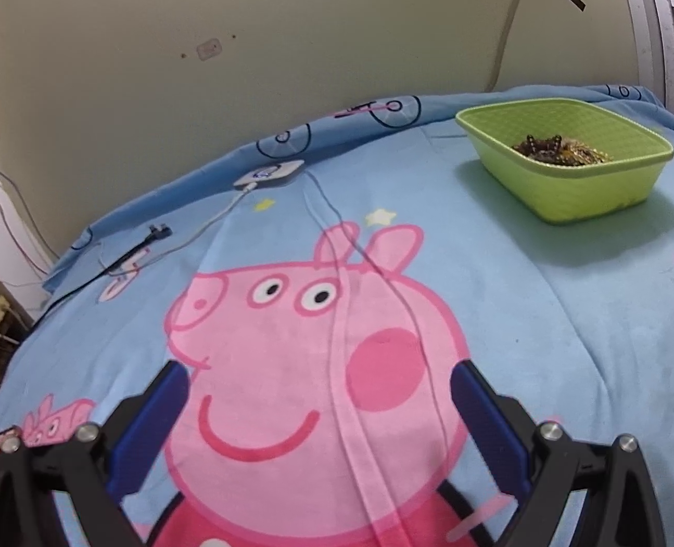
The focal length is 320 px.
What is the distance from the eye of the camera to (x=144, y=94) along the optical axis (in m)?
0.36

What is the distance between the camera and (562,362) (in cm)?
12.4

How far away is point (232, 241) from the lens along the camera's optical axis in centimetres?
31.2

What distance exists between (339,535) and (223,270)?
232mm

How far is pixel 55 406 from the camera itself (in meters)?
0.20

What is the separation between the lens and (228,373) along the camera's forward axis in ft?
0.61

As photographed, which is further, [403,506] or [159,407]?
[403,506]

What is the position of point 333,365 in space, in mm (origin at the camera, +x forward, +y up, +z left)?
(169, -50, 2)

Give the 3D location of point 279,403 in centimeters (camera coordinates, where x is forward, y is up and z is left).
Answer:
(15.9, -6.9, 3.0)

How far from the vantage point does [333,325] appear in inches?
7.50

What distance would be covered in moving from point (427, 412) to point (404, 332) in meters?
0.05

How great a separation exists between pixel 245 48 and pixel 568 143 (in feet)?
1.32

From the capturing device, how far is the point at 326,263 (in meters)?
0.24

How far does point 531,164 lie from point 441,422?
0.517 feet

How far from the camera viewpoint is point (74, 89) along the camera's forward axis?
32.3 cm

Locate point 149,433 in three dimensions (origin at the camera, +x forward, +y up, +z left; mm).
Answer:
(72, -46, 53)

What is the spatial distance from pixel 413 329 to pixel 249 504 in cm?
12.5

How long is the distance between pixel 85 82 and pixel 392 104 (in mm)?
480

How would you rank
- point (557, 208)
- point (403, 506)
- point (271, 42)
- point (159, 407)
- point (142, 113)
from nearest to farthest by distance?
point (159, 407)
point (403, 506)
point (557, 208)
point (271, 42)
point (142, 113)

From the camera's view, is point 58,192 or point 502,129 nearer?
point 502,129

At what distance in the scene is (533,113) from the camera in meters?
0.27

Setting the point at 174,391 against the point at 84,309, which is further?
the point at 84,309

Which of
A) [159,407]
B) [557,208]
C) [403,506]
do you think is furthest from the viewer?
[557,208]
